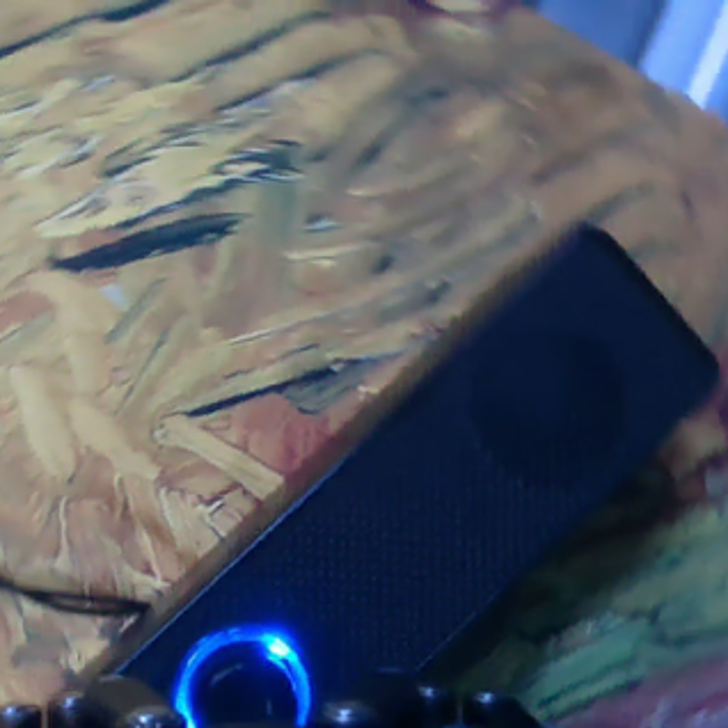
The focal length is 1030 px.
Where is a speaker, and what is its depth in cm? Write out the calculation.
Position in the image: (355, 580)
Opposite edges: (345, 451), (490, 608)
Span in pixels = sqrt((490 - 345)^2 + (608 - 451)^2) = 214 px
Actual span: about 5.8 cm
Distance from the camera = focal length * actual span / span in pixels = 1030 * 5.8 / 214 = 27.9 cm
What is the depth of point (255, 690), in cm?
27.0
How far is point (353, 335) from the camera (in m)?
0.336
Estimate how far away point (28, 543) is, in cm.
32.8
